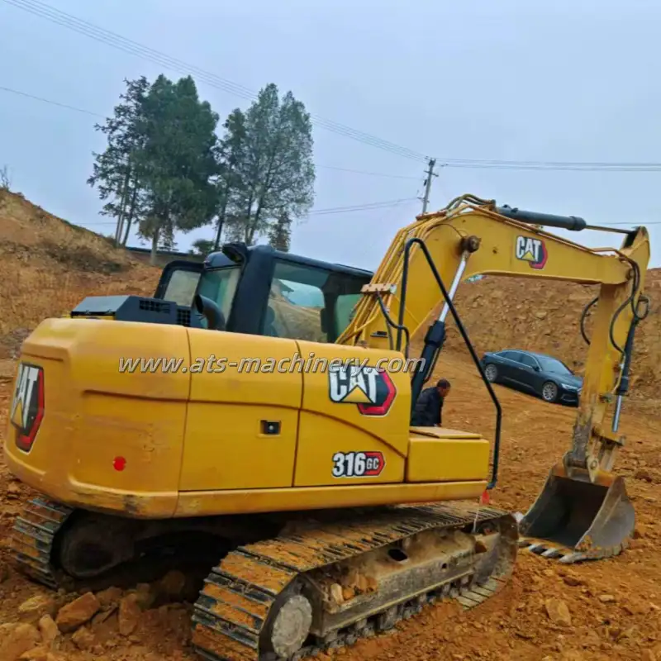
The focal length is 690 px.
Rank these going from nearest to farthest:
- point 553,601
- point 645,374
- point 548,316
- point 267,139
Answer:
point 553,601
point 645,374
point 548,316
point 267,139

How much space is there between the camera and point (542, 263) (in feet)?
19.3

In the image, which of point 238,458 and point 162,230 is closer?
point 238,458

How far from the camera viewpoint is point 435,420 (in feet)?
21.8

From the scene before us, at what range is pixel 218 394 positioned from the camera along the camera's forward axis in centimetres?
341

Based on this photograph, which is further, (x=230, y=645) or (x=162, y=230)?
(x=162, y=230)

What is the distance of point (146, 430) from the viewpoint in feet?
10.7

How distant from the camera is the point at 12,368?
14680 millimetres

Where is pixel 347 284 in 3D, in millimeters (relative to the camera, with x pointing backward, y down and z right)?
(-4992, -331, 122)

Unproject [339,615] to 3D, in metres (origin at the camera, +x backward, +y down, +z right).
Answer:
(-3.77, 1.55, 0.05)

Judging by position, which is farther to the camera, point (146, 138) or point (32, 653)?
point (146, 138)

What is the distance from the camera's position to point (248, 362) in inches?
139

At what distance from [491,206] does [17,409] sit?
376cm

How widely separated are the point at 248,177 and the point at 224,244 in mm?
29774

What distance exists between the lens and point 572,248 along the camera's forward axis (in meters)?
6.16

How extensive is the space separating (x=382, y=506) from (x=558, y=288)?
26.6 m

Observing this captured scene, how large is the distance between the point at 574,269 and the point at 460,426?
7.33 m

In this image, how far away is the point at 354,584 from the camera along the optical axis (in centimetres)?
385

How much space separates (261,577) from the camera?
3.37 metres

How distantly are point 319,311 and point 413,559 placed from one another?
1.74m

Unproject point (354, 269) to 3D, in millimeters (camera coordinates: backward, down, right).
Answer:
(-5047, -444, 178)

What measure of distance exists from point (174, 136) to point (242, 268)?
28084 millimetres

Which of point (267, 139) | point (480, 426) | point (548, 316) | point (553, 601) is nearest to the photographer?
point (553, 601)
